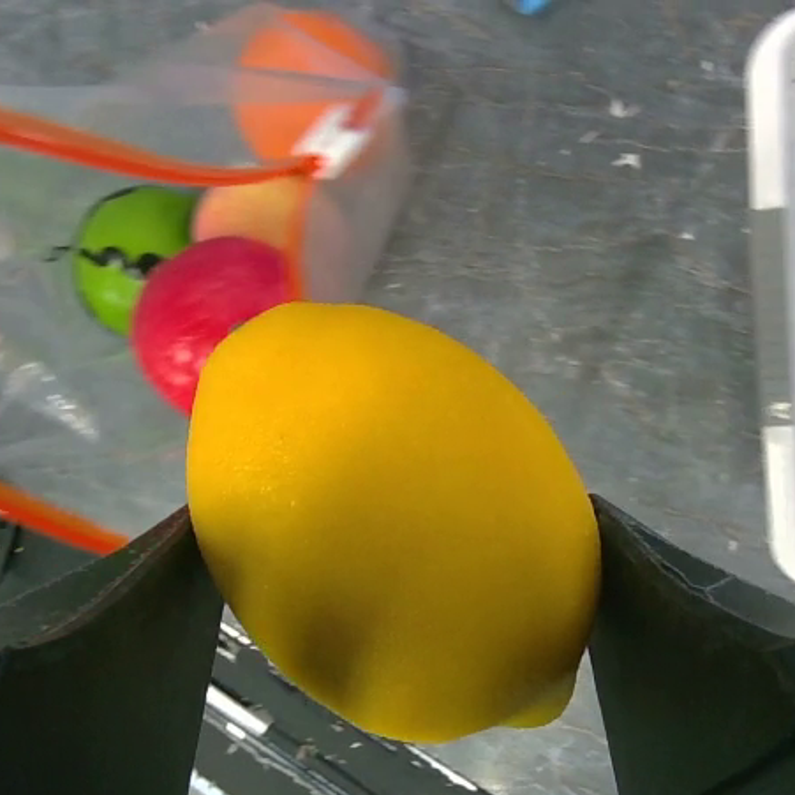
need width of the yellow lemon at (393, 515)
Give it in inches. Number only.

2.7

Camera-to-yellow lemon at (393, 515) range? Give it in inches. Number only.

4.2

